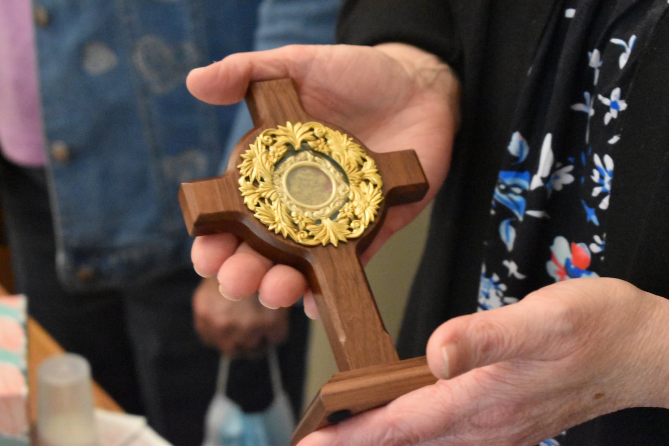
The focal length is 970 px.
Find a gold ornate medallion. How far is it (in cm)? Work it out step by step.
Pixel: (310, 184)
Edges: (241, 157), (378, 208)
Size in the image = √((378 - 241)² + (208 - 157)²) = 146 px
Actual size ≈ 7.0 cm
Depth = focal length · actual size / size in the image = 970 · 7.0 / 146 = 46.5 cm
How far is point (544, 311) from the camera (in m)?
0.357
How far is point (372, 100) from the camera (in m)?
0.490
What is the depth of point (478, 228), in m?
0.507
